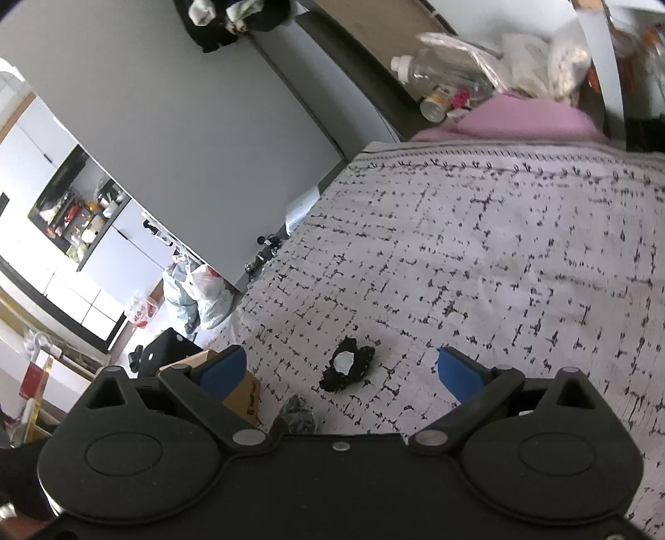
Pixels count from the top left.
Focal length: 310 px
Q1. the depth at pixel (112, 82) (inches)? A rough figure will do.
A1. 33 in

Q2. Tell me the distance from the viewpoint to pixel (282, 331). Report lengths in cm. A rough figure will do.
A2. 44 cm

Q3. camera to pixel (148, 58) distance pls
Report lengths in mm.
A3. 900 mm

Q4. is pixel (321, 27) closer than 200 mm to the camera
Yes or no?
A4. no

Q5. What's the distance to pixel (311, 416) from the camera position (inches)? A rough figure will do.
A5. 12 in

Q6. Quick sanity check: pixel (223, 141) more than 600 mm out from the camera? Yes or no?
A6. yes

